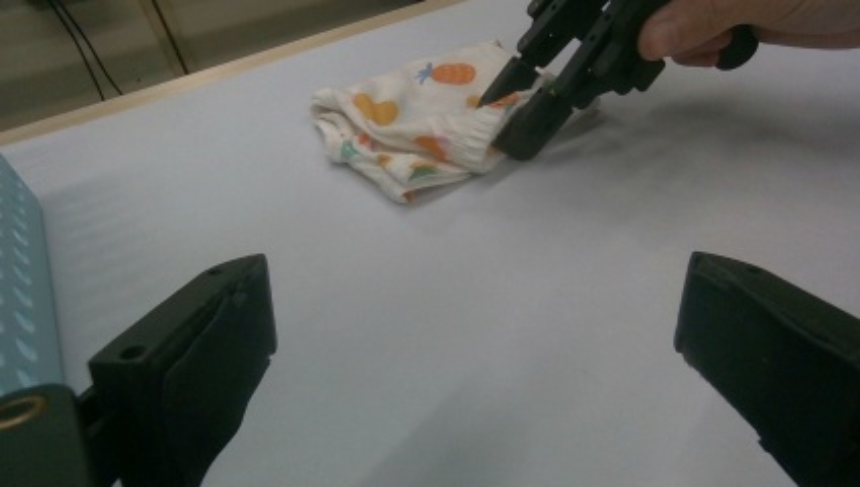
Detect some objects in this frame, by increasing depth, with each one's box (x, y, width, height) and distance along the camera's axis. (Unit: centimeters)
light blue plastic basket: [0, 154, 63, 242], 15.0 cm
white patterned cloth: [312, 43, 223, 160], 23.2 cm

